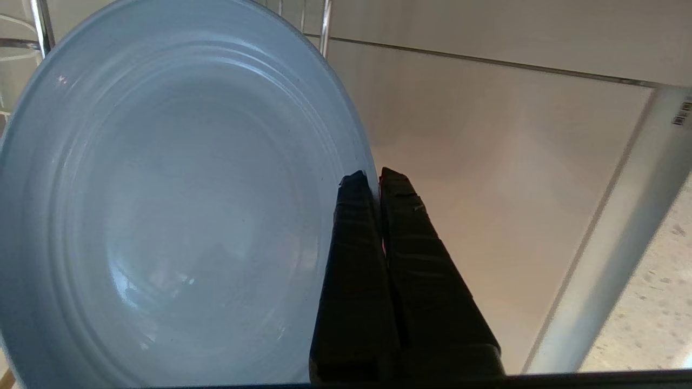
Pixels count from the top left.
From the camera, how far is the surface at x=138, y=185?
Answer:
about 6.9 inches
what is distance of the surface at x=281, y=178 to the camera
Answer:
about 6.4 inches
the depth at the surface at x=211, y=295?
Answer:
about 6.6 inches
